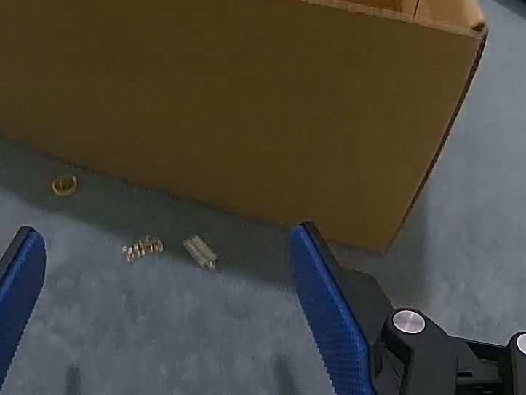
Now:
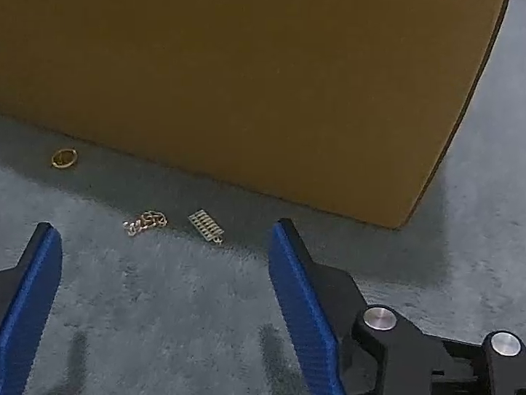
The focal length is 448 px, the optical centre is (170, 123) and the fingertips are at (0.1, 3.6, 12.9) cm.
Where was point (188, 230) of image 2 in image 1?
[183, 254]
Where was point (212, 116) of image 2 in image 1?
[206, 151]
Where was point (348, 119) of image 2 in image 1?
[333, 155]
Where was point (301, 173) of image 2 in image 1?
[290, 202]
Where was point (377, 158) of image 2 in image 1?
[360, 190]
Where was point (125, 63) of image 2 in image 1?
[123, 100]
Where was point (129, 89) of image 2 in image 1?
[127, 123]
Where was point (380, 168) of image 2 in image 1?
[363, 199]
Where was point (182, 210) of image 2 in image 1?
[177, 236]
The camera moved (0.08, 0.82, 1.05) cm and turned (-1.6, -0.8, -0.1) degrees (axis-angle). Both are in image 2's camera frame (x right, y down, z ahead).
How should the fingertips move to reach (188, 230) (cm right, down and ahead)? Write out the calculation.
Match in image 1: (183, 254)
Lens distortion: too large to triangulate
Estimated depth ≈ 17.3 cm
Right of the camera = (x − centre x) × depth ÷ focal length = (188 − 170) × 17.3 ÷ 448 = 0.7 cm
Down from the camera = (y − centre y) × depth ÷ focal length = (230 − 123) × 17.3 ÷ 448 = 4.1 cm
Offset = (right, down, depth) − fingertips = (0.7, 4.1, 17.3) − (0.1, 3.6, 12.9) = (0.6, 0.5, 4.4) cm
Between the fingers? no
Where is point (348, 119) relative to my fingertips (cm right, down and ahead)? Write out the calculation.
Match in image 1: (333, 155)
Lens distortion: small
With the camera's turn undone = (333, 155) rotated by (1.6, 0.8, 0.1) degrees = (340, 143)
Disparity in y = 143 − 119 = 24 px
Pixels from centre = 143 − 123 = 20 px
Depth = (focal length × move down − pixels from centre × move ahead) ÷ disparity = (448 × 0.82 − 20 × 1.05) ÷ 24 = (367.36 − 21) ÷ 24 = 346.36 ÷ 24 = 14.4 cm
Right of the camera ≈ 6.0 cm
Down from the camera ≈ -0.1 cm
Offset = (right, down, depth) − fingertips = (6.0, -0.1, 14.4) − (0.1, 3.6, 12.9) = (5.9, -3.7, 1.5) cm
Between the fingers? no
